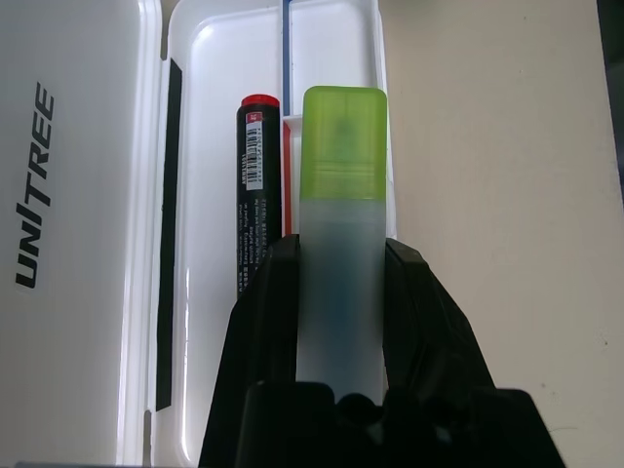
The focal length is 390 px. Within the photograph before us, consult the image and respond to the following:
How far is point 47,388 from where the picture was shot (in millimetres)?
99

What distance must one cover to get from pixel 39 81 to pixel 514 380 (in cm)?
16.9

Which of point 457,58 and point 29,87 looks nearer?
point 29,87

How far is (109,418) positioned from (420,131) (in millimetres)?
149

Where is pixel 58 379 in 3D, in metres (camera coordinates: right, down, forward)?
(-0.069, 0.040, 0.104)

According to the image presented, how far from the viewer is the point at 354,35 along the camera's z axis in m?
0.159

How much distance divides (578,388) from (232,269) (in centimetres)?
12.5

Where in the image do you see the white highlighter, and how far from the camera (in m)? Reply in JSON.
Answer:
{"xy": [341, 194], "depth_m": 0.112}

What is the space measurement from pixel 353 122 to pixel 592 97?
94mm

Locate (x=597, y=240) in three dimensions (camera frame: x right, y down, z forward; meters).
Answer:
(0.098, 0.002, 0.131)

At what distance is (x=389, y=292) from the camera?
10.2 cm

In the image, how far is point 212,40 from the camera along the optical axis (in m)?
0.167

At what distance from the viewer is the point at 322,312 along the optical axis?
0.104m

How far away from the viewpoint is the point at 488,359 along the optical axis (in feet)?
0.428

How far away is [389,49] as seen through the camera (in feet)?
0.519

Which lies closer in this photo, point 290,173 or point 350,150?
point 350,150

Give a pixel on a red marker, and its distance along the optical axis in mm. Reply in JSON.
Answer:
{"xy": [258, 205], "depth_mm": 139}

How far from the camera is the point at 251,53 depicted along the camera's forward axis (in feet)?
0.534
